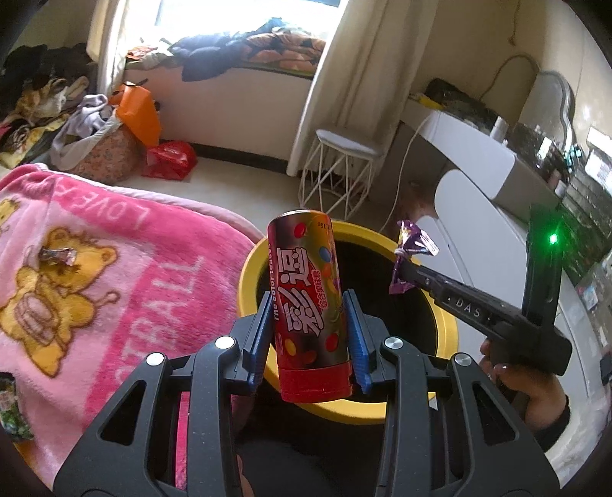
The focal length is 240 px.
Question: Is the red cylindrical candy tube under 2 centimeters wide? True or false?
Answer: false

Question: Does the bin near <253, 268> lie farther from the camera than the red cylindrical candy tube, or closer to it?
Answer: farther

